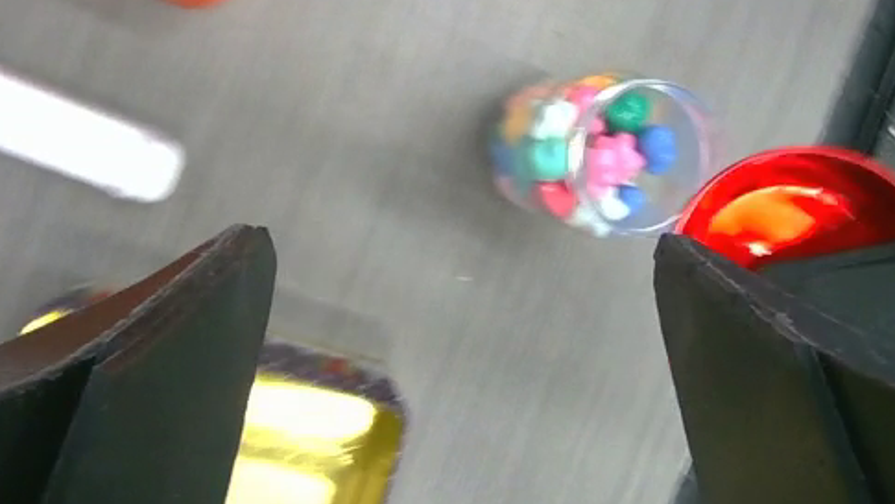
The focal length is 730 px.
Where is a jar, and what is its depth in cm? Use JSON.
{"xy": [606, 154], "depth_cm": 31.7}
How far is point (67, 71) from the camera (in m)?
0.341
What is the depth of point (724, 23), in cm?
42.5
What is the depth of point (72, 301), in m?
0.326
